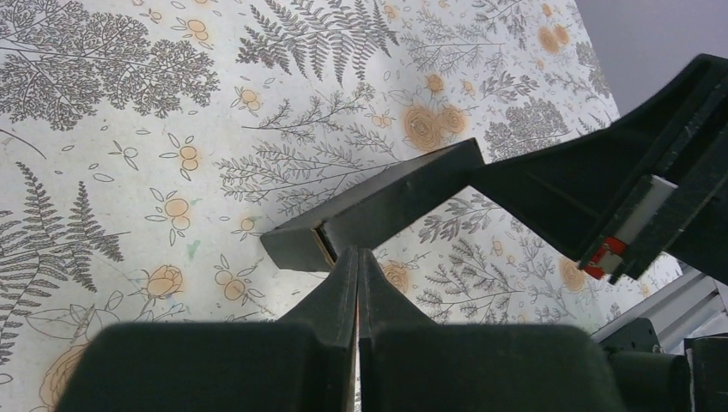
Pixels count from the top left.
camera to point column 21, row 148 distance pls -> 19.3 cm.
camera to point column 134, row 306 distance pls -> 19.9 cm.
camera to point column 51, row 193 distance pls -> 19.5 cm.
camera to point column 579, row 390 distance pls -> 3.0 cm.
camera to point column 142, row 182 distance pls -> 21.6 cm.
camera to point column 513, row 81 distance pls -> 41.8 cm.
